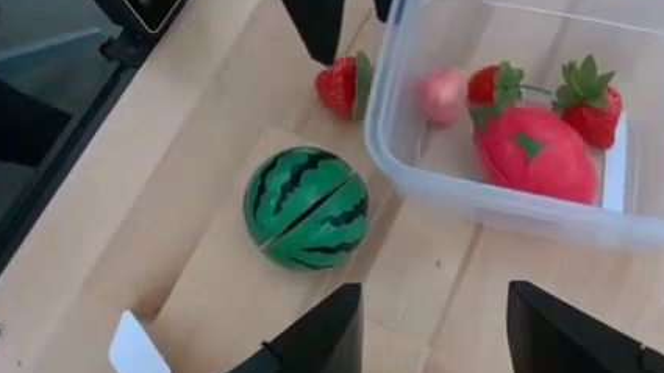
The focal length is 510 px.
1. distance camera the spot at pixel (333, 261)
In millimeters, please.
242mm
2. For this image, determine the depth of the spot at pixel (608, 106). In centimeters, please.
25.9cm
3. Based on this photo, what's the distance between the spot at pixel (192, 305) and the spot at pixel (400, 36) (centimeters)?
17.6cm
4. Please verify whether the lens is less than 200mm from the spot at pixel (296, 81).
no
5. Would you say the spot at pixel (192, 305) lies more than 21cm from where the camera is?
yes
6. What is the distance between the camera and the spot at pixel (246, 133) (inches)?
12.2in
